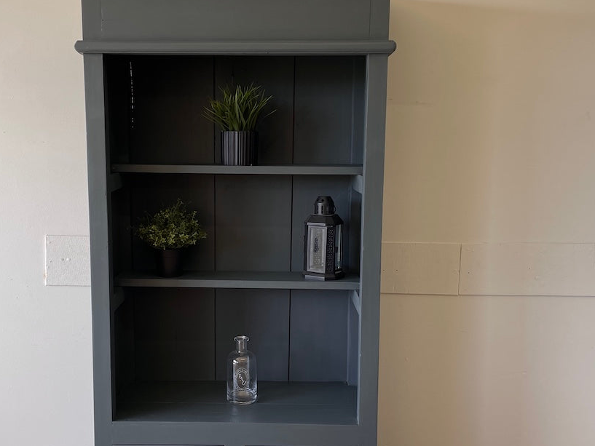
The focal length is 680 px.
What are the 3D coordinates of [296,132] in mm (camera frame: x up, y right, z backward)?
(294, -7, -2231)

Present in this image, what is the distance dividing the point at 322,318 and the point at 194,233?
54cm

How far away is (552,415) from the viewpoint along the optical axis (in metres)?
2.41

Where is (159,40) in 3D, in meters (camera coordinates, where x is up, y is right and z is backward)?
(0.50, -0.38, -1.85)

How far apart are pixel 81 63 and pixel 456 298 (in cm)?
149

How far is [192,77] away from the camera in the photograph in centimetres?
220

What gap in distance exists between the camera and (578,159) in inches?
91.3

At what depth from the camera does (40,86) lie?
223cm

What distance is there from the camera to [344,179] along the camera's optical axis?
227 centimetres

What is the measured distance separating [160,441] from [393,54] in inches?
56.7

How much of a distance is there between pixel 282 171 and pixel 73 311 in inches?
37.0

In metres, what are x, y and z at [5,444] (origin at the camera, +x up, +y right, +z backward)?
(-0.80, -1.06, -2.35)

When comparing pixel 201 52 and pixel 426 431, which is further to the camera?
pixel 426 431

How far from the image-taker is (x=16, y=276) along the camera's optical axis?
2.30 metres

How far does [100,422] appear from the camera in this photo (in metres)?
1.97

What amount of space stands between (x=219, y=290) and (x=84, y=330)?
505 mm

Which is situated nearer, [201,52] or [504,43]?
[201,52]

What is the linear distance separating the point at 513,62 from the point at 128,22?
1238 millimetres

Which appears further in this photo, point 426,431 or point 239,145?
point 426,431

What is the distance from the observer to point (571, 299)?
2372 mm

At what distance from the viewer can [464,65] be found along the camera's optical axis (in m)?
2.28
